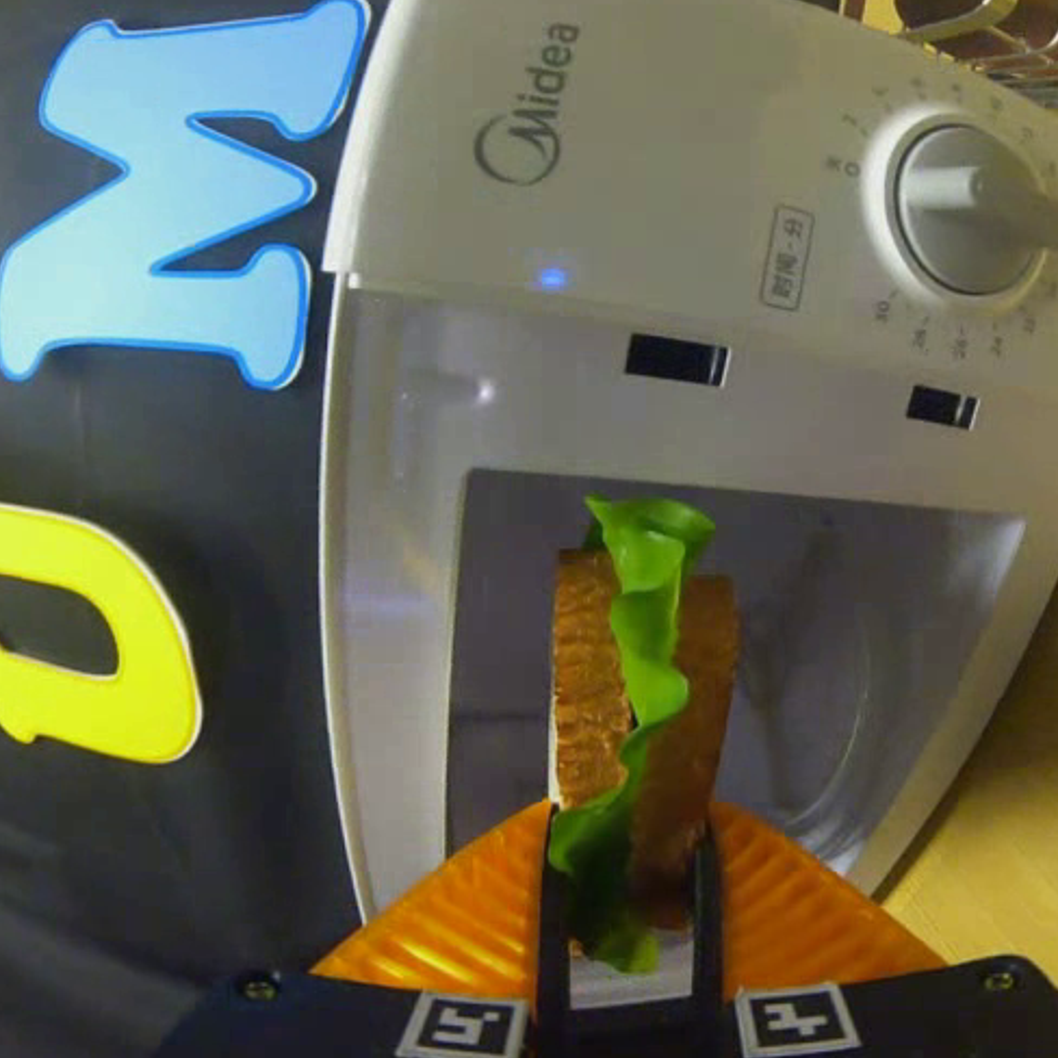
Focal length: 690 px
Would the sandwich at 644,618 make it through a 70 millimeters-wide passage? Yes
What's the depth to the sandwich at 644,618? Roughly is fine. Depth: 11 centimeters.
